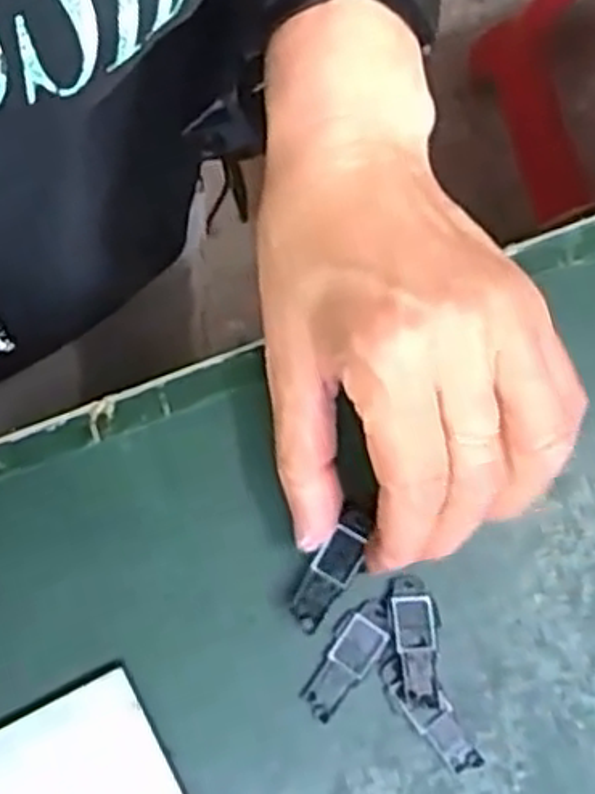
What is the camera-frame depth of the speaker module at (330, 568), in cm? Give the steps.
Opposite edges: (367, 515), (296, 622)
Actual span across the line of sight ≈ 4.1 cm
Span in the image = √((367 − 296)² + (622 − 515)²) = 128 px
Focal length ≈ 970 px
Depth = focal length × actual span ÷ span in the image = 970 × 4.1 ÷ 128 = 31.1 cm
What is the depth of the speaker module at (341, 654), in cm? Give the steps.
Opposite edges: (385, 608), (310, 709)
Actual span across the line of sight ≈ 4.1 cm
Span in the image = √((385 − 310)² + (709 − 608)²) = 126 px
Depth = focal length × actual span ÷ span in the image = 970 × 4.1 ÷ 126 = 31.6 cm
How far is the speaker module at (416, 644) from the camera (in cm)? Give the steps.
Opposite edges: (409, 576), (425, 707)
Actual span across the line of sight ≈ 4.2 cm
Span in the image = √((425 − 409)² + (707 − 576)²) = 132 px
Depth = focal length × actual span ÷ span in the image = 970 × 4.2 ÷ 132 = 30.9 cm
